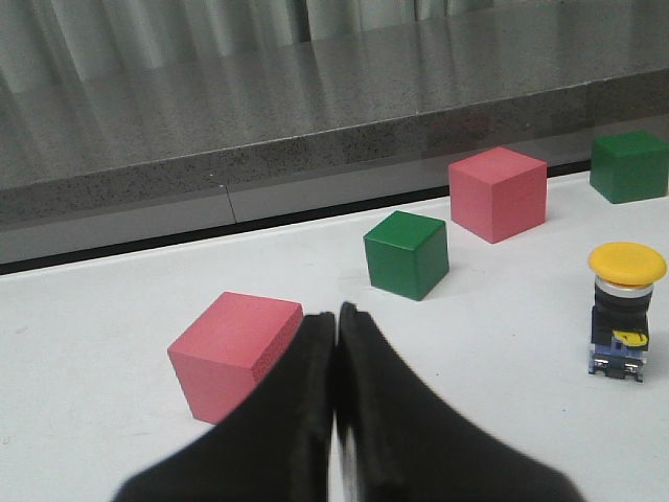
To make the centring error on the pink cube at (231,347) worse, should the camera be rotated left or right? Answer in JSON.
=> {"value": "right"}
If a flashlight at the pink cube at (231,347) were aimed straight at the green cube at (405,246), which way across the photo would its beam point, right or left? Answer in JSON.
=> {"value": "right"}
